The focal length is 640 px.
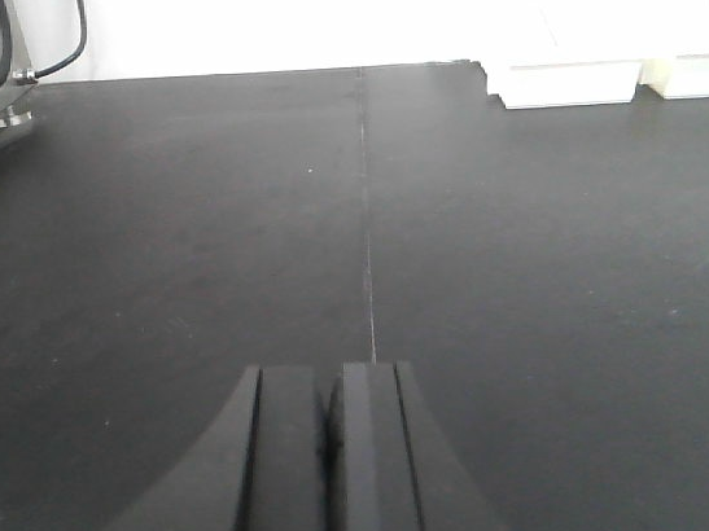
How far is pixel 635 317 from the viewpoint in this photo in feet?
1.239

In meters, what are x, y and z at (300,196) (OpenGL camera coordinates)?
(-0.046, 0.058, -0.535)

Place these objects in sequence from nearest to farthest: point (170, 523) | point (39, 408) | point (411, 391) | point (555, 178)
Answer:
point (170, 523), point (411, 391), point (39, 408), point (555, 178)

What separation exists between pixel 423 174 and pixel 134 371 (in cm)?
30.5

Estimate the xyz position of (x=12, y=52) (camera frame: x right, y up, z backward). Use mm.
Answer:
(-381, 238, -696)

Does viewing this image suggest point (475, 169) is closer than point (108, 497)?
No

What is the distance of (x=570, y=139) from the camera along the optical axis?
0.600 m

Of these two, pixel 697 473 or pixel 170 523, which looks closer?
pixel 170 523

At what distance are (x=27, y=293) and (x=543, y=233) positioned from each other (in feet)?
1.185

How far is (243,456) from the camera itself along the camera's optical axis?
88mm

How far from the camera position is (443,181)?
1.781 ft

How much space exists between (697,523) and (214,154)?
49.9 centimetres

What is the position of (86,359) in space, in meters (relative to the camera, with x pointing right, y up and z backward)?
(-0.156, -0.055, -0.370)

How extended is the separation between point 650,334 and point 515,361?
7.9cm

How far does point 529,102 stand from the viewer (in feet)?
2.207

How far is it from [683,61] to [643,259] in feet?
1.061

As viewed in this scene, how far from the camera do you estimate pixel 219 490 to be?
8.0 cm

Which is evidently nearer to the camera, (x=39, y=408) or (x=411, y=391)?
(x=411, y=391)

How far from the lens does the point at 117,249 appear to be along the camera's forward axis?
0.476m

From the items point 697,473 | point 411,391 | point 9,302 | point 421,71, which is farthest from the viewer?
point 421,71

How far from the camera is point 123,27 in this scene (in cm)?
83.2

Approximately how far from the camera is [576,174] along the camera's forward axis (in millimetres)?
540

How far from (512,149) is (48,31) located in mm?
631
